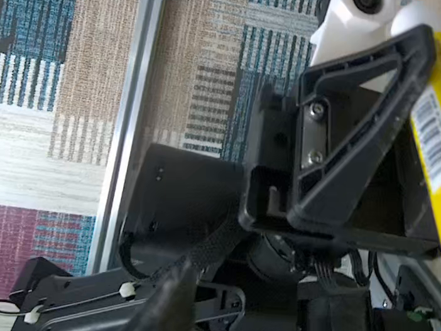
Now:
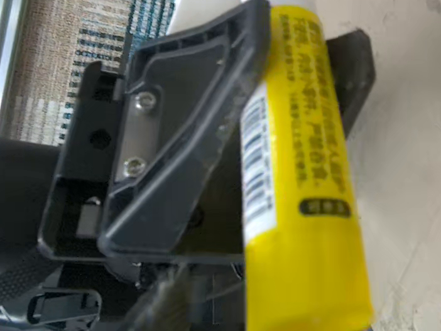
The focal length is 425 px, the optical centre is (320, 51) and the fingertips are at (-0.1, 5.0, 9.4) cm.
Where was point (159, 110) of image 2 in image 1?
[327, 117]
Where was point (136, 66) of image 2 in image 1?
[305, 84]
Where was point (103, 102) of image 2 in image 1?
[279, 112]
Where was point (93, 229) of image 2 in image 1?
[278, 209]
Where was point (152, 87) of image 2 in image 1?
[321, 99]
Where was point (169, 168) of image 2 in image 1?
[353, 152]
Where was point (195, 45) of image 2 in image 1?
[360, 65]
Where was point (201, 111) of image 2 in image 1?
[379, 108]
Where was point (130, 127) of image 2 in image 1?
[306, 130]
